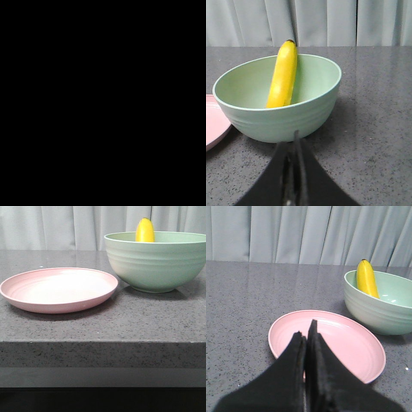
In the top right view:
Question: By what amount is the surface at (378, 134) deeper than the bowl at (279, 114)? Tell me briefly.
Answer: 9.6 cm.

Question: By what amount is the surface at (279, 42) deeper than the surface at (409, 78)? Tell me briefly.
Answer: 27.6 cm.

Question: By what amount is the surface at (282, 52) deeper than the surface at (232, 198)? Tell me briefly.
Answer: 12.0 cm.

